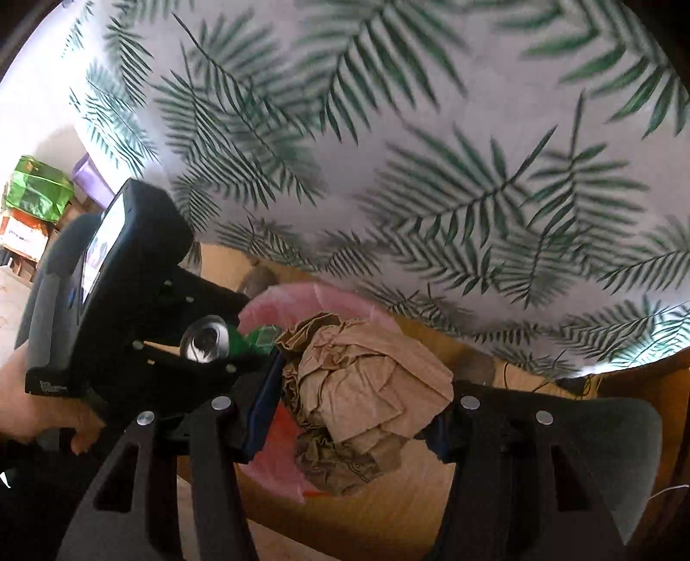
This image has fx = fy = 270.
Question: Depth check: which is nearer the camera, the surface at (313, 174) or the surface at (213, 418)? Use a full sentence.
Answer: In the comparison between the surface at (313, 174) and the surface at (213, 418), the closer to the camera is the surface at (213, 418).

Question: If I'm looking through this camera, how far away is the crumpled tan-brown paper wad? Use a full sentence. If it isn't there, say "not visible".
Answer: From where the picture was taken, the crumpled tan-brown paper wad is about 2.8 inches away.

